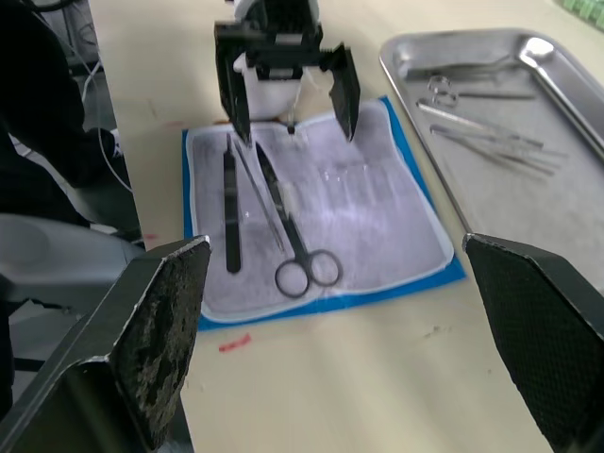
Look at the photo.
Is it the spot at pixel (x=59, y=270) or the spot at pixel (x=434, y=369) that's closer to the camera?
The spot at pixel (x=434, y=369)

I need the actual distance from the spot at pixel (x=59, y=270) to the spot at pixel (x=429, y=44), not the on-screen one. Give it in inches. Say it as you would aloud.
Eighteen inches

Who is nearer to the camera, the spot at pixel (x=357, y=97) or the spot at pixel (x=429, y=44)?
The spot at pixel (x=357, y=97)

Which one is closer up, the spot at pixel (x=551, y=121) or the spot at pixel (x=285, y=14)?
The spot at pixel (x=285, y=14)

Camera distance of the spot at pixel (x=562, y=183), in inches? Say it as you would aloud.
Twelve inches

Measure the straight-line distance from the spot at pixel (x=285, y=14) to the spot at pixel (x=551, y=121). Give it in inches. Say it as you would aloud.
Eleven inches

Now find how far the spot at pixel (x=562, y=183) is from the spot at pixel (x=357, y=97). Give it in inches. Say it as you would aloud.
Eight inches

